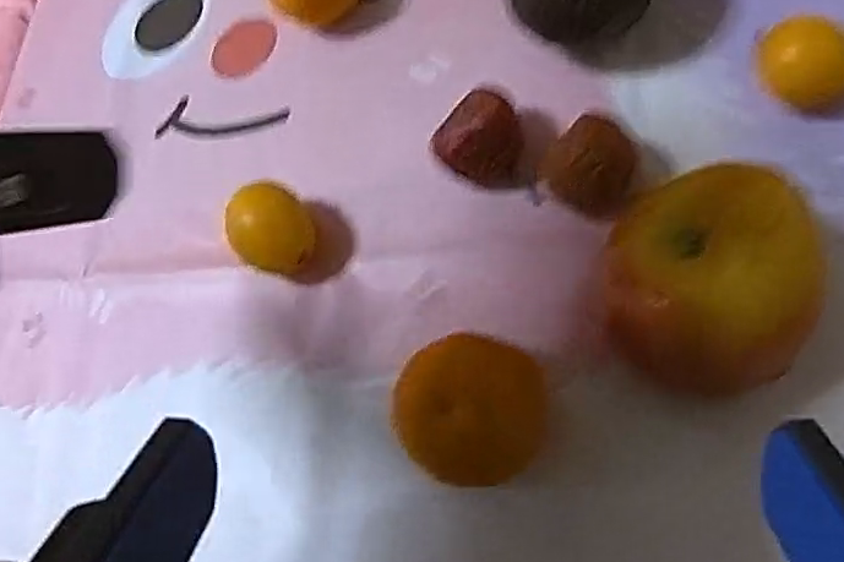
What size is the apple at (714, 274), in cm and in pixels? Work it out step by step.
True span ~ 6.1 cm
Edges: (714, 164), (714, 396)
Span in pixels = 396 - 164 = 232 px
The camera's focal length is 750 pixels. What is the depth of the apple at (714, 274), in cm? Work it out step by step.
Depth = focal length * true span / span in pixels = 750 * 6.1 / 232 = 19.7 cm
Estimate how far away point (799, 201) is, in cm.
18.5
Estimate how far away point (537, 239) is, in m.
0.25
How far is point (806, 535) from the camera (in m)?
0.09
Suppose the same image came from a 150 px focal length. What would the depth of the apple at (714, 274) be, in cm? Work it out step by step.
Depth = focal length * true span / span in pixels = 150 * 6.1 / 232 = 3.9 cm
